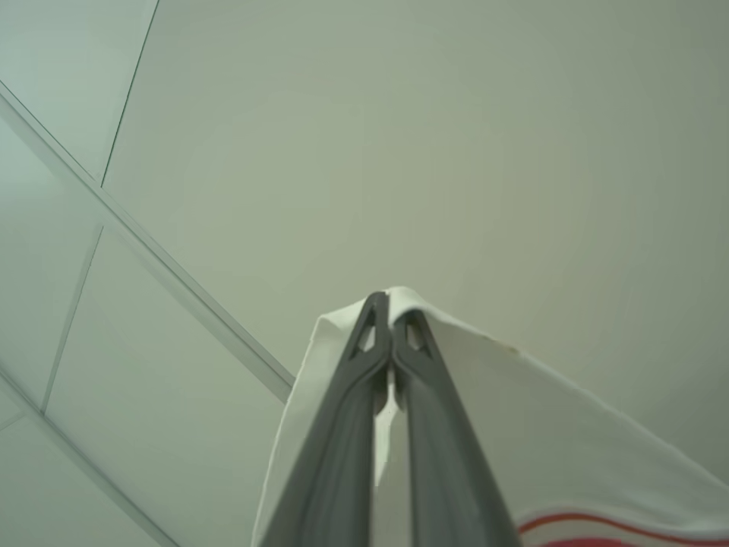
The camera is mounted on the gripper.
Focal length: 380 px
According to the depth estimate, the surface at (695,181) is 32.4 cm from the camera.
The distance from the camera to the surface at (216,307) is 60.7 cm.
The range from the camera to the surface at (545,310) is 42.4 cm.
